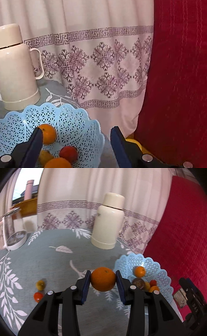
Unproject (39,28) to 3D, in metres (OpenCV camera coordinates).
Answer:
(-0.278, -0.256, 0.577)

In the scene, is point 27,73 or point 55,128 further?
point 27,73

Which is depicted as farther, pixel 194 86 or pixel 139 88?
pixel 139 88

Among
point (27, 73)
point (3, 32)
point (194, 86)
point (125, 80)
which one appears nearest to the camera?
point (3, 32)

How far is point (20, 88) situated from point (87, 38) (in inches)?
18.41

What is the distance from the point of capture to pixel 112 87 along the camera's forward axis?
0.823 metres

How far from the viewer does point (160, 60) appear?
953mm

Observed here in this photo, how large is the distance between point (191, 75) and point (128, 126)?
60.2 cm

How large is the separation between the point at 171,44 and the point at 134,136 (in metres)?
0.802

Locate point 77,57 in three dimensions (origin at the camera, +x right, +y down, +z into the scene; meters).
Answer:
(-0.129, -0.136, 0.734)

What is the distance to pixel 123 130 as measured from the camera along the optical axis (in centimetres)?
106.8

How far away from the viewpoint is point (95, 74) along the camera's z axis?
0.799 metres

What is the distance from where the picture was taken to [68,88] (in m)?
0.655

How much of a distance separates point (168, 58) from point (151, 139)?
24.07 inches

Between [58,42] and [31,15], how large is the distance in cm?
18.2

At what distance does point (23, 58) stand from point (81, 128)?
25.3cm

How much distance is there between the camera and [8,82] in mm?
336

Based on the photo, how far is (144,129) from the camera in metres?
1.100

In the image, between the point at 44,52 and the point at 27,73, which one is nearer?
the point at 27,73

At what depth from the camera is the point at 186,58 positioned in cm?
77.4

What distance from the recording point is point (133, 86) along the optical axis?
3.111ft

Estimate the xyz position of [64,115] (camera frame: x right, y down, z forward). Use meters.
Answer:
(-0.074, 0.062, 0.272)

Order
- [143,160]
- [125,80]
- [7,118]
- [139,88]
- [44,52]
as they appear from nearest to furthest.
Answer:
[143,160] < [7,118] < [44,52] < [125,80] < [139,88]
